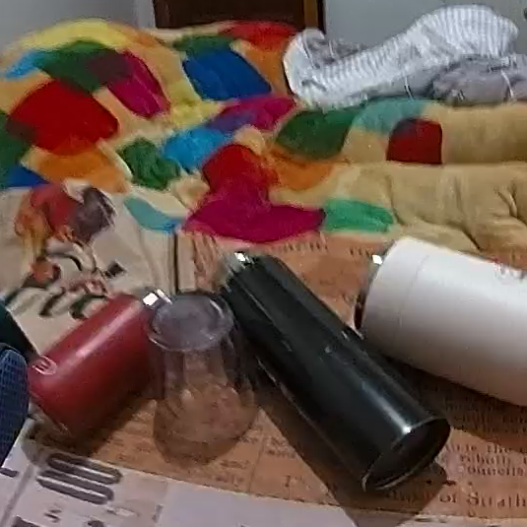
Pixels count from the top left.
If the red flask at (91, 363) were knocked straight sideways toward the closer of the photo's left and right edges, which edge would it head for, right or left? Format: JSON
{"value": "left"}
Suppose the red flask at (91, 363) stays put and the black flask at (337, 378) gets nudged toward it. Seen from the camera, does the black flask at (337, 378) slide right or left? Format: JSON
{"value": "left"}
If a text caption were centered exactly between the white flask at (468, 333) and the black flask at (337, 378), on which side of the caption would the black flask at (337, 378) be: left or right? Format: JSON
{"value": "left"}
